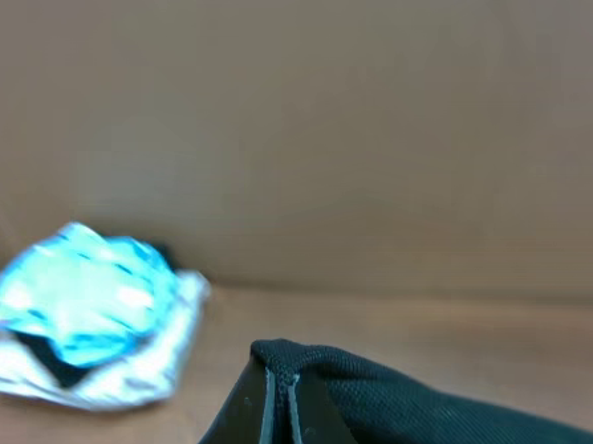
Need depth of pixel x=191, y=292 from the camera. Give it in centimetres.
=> About 71.6 cm.
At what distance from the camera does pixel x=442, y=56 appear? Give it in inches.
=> About 19.9 in.
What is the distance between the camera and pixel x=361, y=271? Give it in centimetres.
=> About 79.9 cm.
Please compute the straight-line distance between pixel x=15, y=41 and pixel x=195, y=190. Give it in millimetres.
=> About 295 mm.
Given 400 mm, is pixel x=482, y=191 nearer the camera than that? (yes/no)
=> No.
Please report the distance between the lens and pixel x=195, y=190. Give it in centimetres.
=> About 66.3 cm.
